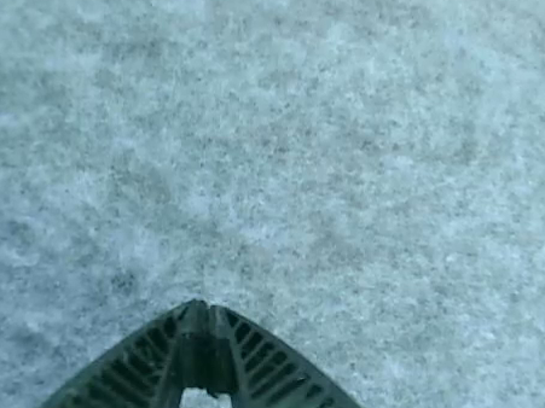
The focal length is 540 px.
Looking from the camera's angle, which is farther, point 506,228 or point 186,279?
point 506,228

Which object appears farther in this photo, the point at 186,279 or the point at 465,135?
the point at 465,135

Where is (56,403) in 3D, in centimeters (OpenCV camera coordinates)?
(-3.6, 3.3, 8.9)

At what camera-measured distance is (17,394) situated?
0.130 metres

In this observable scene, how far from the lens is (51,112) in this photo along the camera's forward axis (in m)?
0.149

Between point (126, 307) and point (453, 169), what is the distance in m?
0.102

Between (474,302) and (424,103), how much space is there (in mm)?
61

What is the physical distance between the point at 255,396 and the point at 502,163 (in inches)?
4.46

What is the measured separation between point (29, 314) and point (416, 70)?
0.131 metres

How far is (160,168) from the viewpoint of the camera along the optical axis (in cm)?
15.0

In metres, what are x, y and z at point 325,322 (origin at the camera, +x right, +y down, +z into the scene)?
(0.014, 0.032, 0.149)

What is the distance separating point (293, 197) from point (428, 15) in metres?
0.076

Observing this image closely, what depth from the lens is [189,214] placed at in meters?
0.148

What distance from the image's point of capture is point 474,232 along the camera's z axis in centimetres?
16.2

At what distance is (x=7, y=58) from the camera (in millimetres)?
151

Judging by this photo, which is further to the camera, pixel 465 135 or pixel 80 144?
pixel 465 135

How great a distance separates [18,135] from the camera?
0.146 m

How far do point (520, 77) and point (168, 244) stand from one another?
0.122 m

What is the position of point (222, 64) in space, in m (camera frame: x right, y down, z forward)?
(-0.015, -0.041, 0.161)

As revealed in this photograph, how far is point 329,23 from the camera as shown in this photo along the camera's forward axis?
17.0 cm

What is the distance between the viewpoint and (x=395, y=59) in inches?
6.75
